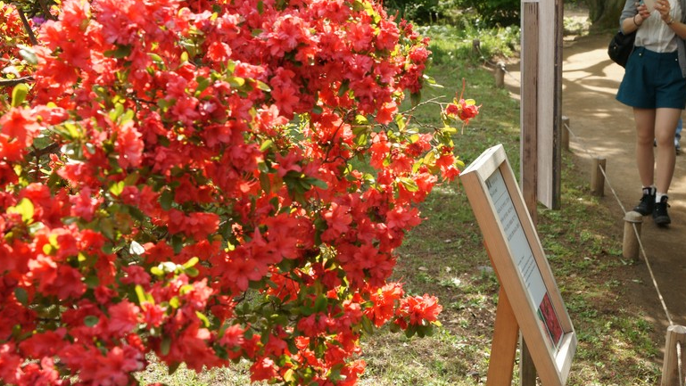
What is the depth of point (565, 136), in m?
10.259
